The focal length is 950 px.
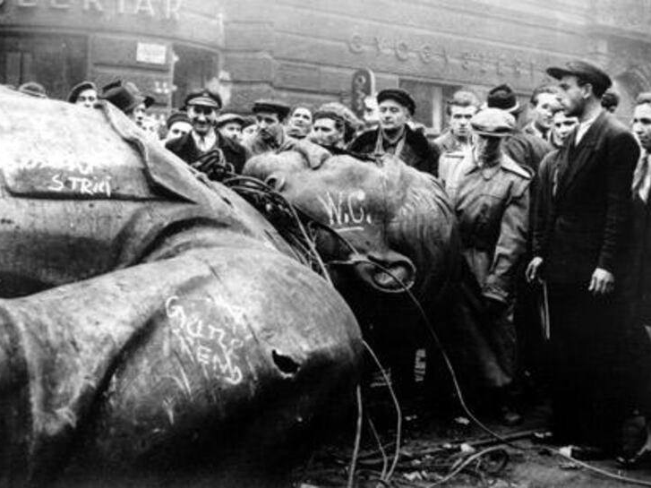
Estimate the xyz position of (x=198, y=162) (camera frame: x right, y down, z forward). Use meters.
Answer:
(-0.52, -0.33, 3.87)

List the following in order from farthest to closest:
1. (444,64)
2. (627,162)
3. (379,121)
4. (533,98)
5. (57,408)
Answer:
1. (444,64)
2. (533,98)
3. (379,121)
4. (627,162)
5. (57,408)

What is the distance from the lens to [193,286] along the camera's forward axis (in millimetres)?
2488

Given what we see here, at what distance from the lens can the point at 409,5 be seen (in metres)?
16.3

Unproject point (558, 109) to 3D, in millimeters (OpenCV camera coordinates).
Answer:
(1703, -983, 6919)

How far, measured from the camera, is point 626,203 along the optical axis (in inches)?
194

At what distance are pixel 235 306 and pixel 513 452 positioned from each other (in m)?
3.12

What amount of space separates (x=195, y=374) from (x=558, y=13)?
17.8m

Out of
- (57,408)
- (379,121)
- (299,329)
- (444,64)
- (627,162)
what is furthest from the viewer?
(444,64)

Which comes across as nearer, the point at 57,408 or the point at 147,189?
the point at 57,408

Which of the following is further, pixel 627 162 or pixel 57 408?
pixel 627 162

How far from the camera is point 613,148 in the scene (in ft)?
16.2

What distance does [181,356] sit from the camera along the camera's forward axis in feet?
7.65

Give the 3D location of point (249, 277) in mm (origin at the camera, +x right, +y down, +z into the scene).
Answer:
(-207, 90, 2581)

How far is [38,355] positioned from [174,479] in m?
0.48

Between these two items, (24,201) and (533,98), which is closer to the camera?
(24,201)

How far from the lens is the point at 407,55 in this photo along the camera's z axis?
16.3 m

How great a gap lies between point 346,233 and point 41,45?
990cm

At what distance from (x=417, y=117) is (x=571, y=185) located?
1206 cm

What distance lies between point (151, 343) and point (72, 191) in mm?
649

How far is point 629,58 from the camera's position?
20.4 meters

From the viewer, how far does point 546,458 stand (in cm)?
511

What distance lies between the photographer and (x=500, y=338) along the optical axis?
19.6 feet
